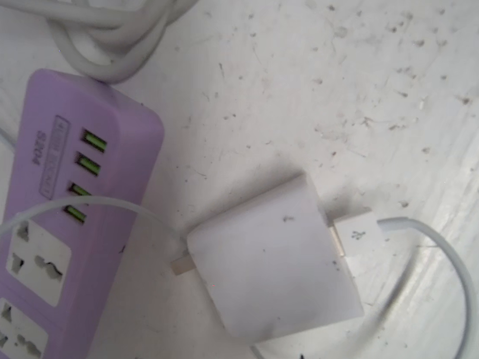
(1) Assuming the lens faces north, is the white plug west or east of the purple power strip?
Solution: east
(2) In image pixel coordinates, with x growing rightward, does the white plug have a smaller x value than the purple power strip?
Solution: no
